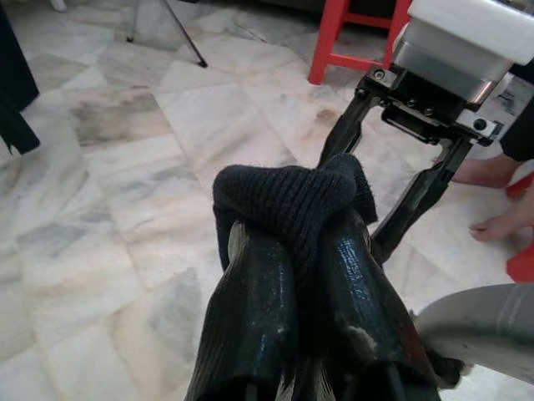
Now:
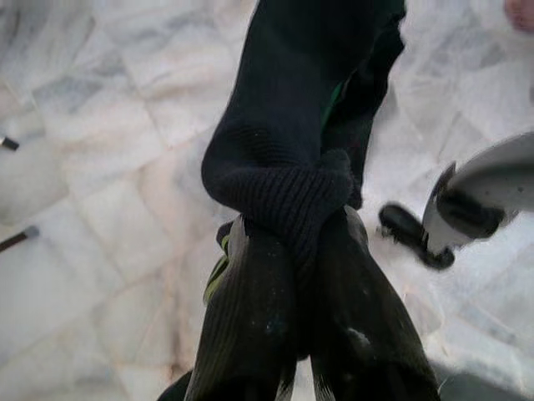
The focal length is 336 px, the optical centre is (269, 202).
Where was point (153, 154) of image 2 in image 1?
[130, 296]
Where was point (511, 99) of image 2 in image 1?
[455, 236]
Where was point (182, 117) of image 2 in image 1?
[161, 259]
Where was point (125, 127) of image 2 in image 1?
[105, 270]
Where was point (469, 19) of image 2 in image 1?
[408, 172]
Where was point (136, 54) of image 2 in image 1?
[123, 202]
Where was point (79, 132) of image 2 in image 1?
[57, 276]
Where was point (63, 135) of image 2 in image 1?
[40, 280]
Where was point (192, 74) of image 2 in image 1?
[173, 220]
